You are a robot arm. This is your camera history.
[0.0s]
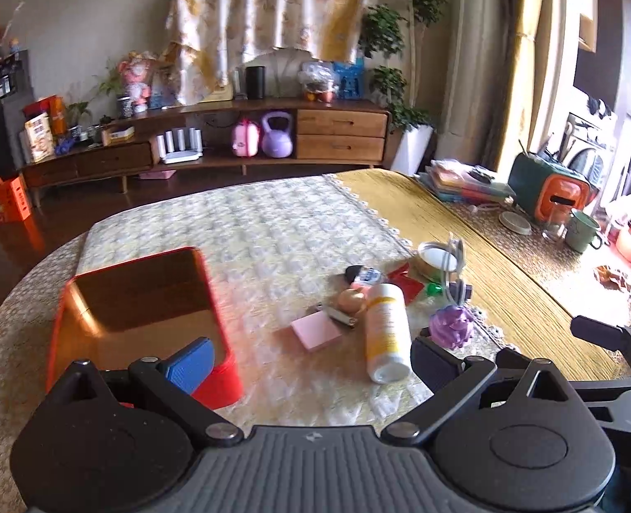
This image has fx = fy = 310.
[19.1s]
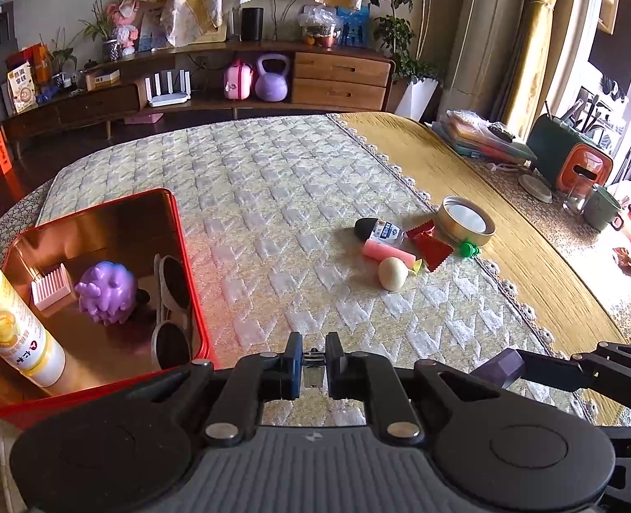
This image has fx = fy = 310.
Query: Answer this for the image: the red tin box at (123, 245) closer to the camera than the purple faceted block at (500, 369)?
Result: No.
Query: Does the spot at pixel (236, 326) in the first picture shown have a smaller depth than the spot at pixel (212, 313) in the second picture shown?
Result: No.
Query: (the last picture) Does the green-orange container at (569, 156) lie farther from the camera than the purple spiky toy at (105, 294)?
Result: Yes.
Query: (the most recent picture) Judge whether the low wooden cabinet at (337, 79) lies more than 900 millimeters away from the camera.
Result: Yes.
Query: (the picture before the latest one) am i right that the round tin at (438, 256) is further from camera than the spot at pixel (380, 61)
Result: No.
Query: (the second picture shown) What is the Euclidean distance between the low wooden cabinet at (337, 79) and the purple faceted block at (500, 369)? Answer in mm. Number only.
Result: 1593
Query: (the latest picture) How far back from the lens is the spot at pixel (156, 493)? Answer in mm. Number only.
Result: 38
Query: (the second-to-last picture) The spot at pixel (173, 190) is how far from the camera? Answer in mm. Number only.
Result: 1675
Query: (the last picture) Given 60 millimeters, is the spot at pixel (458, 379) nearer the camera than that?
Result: No.
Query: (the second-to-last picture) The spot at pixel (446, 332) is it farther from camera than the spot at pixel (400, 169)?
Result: No.
